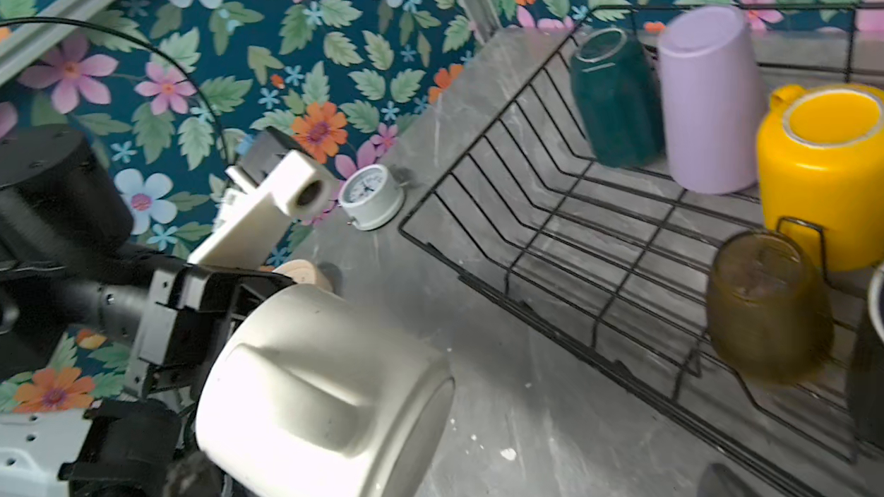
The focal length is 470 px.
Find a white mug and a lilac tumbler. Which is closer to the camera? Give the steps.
White mug: pixel (327, 394), depth ~ 16.5 cm
Lilac tumbler: pixel (714, 92), depth ~ 35.9 cm
Compare the depths: 16.5 < 35.9
Closer to the camera: white mug
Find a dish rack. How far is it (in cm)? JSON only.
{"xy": [582, 244], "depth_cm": 48.4}
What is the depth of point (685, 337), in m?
0.380
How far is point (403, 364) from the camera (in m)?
0.192
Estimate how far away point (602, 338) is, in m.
0.413
